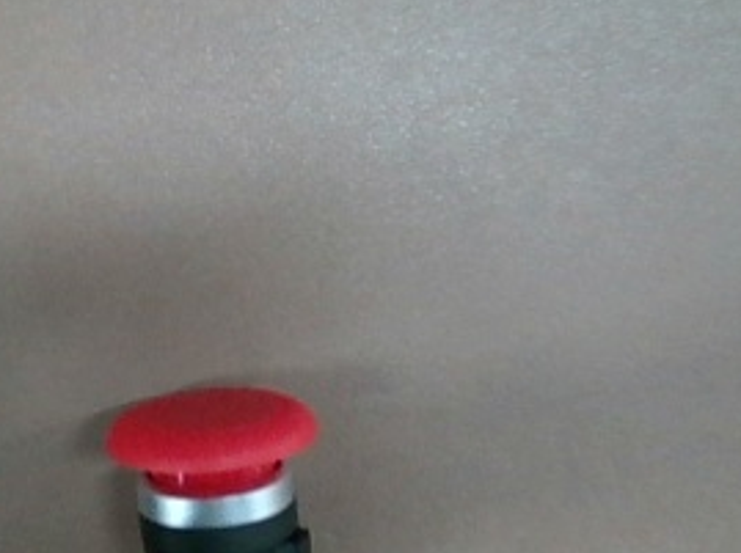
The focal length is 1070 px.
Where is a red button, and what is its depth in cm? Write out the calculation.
Pixel: (216, 438)
Opposite edges: (106, 442), (312, 442)
Apparent size = 312 − 106 = 206 px
Actual size ≈ 3.8 cm
Distance = focal length × actual size ÷ apparent size = 1070 × 3.8 ÷ 206 = 19.7 cm
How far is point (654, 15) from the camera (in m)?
0.205
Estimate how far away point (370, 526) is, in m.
0.222
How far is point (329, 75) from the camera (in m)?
0.208
